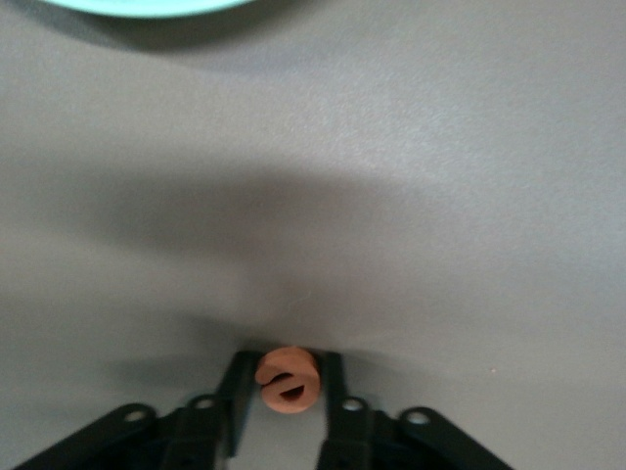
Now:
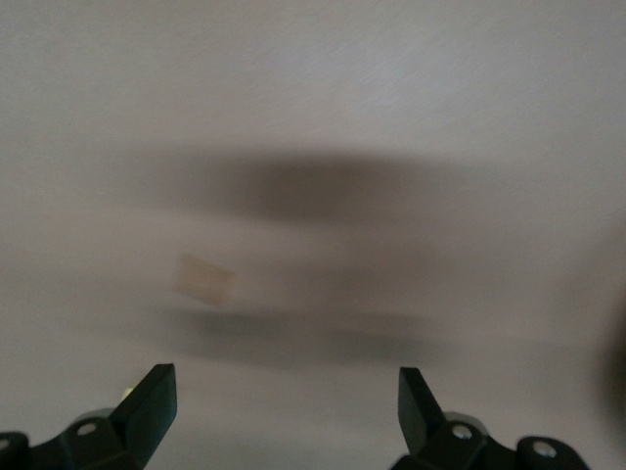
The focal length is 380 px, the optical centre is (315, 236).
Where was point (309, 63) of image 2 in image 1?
[595, 232]
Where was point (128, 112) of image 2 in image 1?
[362, 251]
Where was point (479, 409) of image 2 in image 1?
out of view
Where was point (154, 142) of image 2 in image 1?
[385, 291]
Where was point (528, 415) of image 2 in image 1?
out of view
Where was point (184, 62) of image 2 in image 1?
[450, 207]
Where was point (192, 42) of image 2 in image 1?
[465, 187]
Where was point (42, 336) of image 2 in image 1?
out of view
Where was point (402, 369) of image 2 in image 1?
on the gripper
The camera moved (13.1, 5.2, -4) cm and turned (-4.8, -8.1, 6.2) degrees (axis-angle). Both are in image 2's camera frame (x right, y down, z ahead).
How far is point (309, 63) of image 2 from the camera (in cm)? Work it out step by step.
In image 1: (595, 232)
Lens distortion: small
Corrected for the turn = (595, 232) rotated by (4.8, 8.1, -6.2) degrees = (687, 160)
Shift in x = 687 - 309 = 378 px
Pixels from centre = 687 - 315 = 372 px
Depth = (focal length · move right - pixels from centre · move ahead) / shift = (380 · 13.1 - 372 · (-4)) / 378 = (4978 - (-1488)) / 378 = 6466 / 378 = 17.1 cm
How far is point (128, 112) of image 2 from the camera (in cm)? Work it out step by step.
In image 1: (362, 251)
Lens distortion: small
Corrected for the turn = (362, 251) rotated by (4.8, 8.1, -6.2) degrees = (418, 211)
Shift in x = 418 - 128 = 290 px
Pixels from centre = 418 - 315 = 103 px
Depth = (focal length · move right - pixels from centre · move ahead) / shift = (380 · 13.1 - 103 · (-4)) / 290 = (4978 - (-412)) / 290 = 5390 / 290 = 18.6 cm
